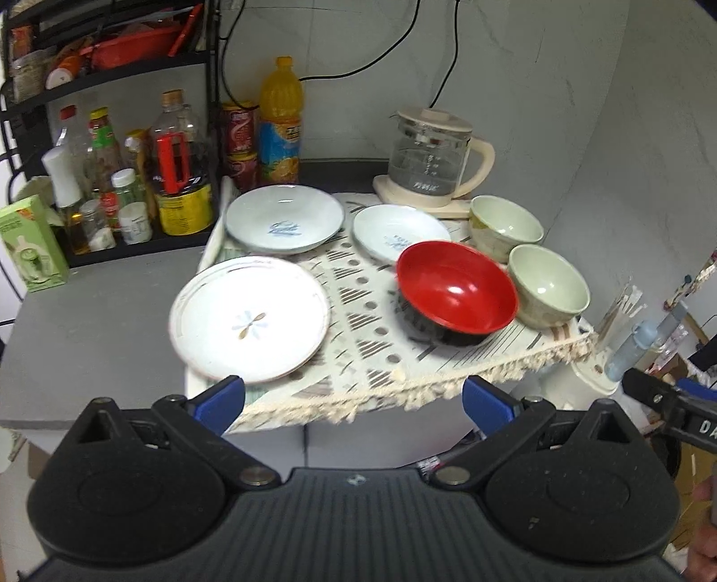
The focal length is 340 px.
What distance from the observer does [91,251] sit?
436mm

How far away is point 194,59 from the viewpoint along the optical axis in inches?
12.54

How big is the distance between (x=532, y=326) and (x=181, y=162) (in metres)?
0.583

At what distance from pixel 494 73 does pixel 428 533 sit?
34.20 inches

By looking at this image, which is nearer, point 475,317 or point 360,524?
point 360,524

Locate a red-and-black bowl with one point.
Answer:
(457,291)

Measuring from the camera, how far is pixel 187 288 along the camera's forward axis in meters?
0.392

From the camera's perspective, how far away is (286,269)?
44.3 cm

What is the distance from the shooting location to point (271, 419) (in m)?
0.341

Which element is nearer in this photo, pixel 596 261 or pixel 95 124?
pixel 95 124

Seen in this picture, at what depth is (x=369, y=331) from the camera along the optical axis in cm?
42.6

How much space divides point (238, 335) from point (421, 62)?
637mm

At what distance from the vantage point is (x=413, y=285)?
0.441 meters

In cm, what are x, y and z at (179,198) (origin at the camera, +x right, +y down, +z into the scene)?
(-26.2, -15.0, 43.3)

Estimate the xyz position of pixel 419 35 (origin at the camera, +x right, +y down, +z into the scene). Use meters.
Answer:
(0.131, -0.537, 0.514)

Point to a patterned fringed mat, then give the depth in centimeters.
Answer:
(359, 340), 41.1 centimeters

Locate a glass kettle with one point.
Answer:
(430,157)

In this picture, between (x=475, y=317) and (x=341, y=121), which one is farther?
(x=341, y=121)

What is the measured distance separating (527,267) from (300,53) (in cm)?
56.4

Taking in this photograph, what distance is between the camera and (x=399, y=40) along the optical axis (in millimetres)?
502

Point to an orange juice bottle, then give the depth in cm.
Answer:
(280, 121), 51.0 cm
